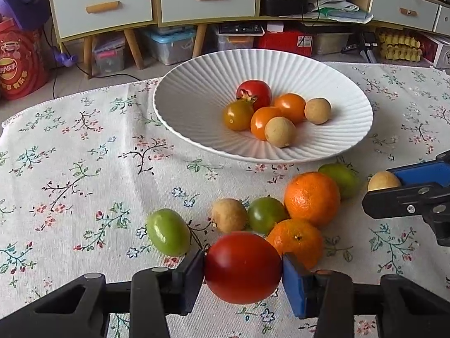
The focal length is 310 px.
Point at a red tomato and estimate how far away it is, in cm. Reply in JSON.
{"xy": [243, 267], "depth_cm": 13.8}
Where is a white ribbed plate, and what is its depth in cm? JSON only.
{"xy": [185, 101], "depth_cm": 28.6}
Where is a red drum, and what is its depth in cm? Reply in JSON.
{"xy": [13, 64], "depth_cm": 88.4}
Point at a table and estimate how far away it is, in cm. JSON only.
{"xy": [57, 172], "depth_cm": 25.4}
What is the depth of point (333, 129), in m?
0.268
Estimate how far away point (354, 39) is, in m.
1.250
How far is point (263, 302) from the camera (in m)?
0.183
